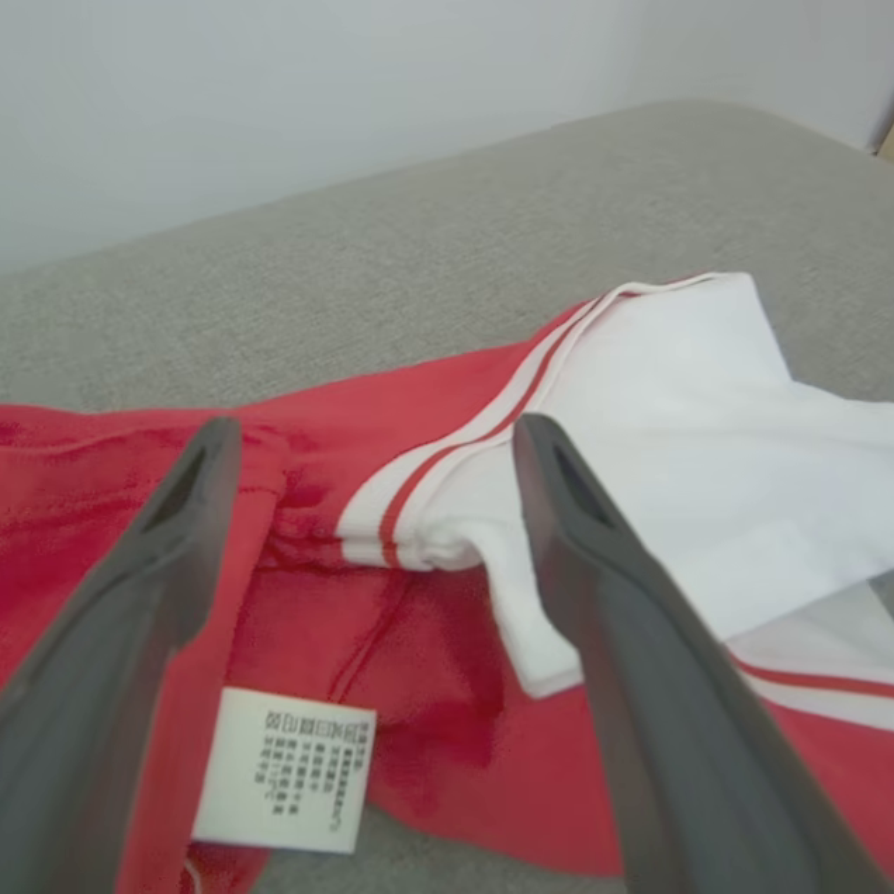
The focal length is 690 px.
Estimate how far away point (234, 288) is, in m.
0.274
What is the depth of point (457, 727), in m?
0.135
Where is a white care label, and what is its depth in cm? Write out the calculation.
Position in the image: (287, 776)
Edge pixels: (208, 762), (365, 789)
Size in pixels = √((365 - 208)² + (789 - 762)²) = 159 px
Actual size ≈ 3.1 cm
Distance from the camera = focal length · actual size / size in pixels = 690 · 3.1 / 159 = 13.5 cm
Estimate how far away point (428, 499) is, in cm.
14.4
